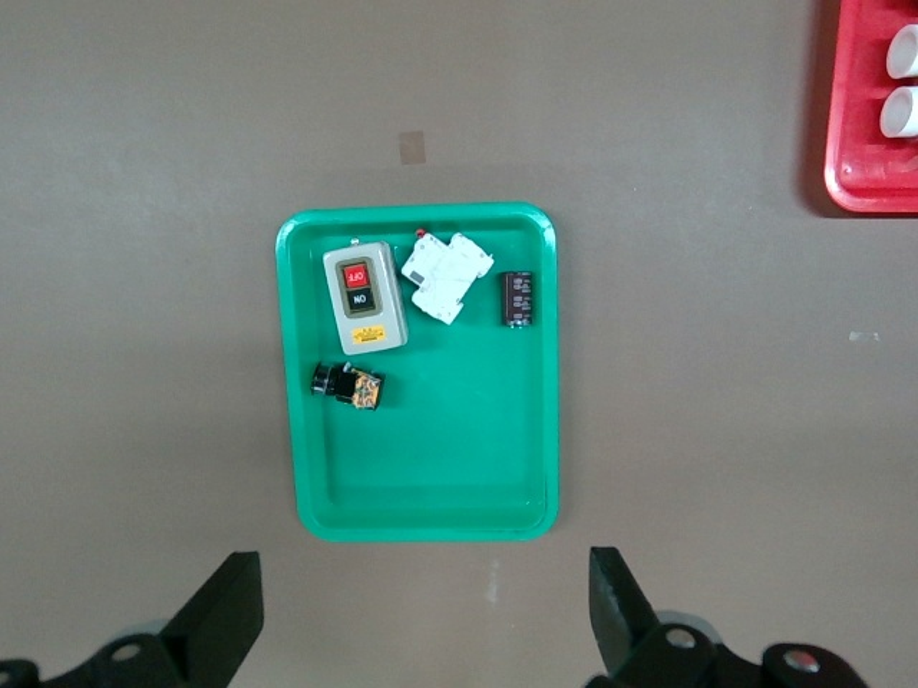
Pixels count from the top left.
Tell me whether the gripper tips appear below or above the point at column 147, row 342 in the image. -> Below.
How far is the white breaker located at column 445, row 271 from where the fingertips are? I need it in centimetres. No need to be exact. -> ~37 cm.
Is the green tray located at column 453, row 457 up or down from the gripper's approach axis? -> Down.
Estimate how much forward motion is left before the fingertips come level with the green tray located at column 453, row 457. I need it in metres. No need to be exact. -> ~0.40 m.
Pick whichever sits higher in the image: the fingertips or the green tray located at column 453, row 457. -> The green tray located at column 453, row 457.
